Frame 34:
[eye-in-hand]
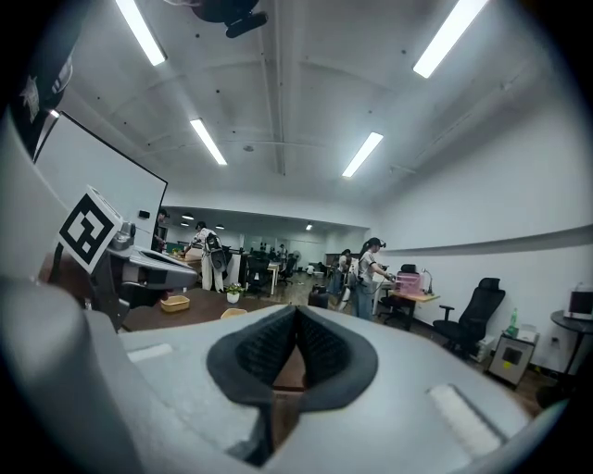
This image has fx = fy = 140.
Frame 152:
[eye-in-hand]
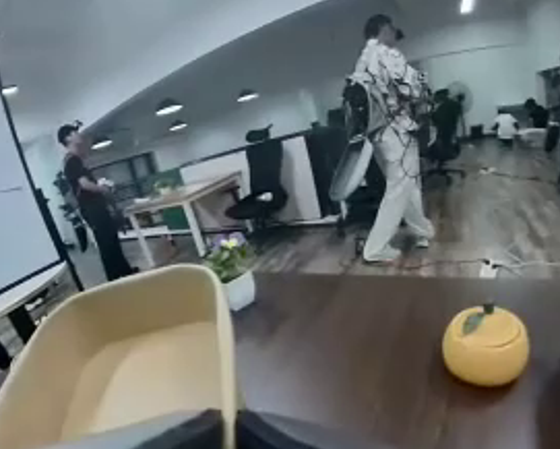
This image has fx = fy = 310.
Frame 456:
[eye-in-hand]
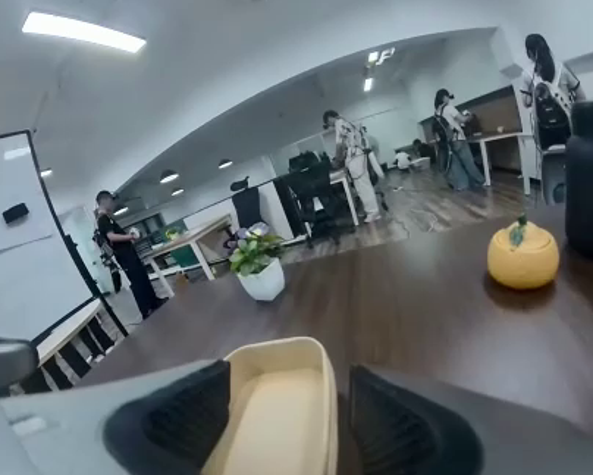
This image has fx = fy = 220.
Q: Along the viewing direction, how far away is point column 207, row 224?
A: 3.01 m
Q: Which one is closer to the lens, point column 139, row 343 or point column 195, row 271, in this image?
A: point column 139, row 343
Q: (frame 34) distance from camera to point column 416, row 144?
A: 1.80 m
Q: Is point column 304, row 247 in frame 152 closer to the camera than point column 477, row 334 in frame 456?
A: no
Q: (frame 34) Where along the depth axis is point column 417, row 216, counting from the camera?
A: 2.26 m
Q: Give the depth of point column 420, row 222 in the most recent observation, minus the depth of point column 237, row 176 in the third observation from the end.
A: -1.24 m
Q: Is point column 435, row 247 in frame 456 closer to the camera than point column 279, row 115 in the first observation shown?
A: yes
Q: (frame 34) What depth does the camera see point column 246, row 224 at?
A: 5.27 m
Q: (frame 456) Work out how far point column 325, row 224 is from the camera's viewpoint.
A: 3.02 m
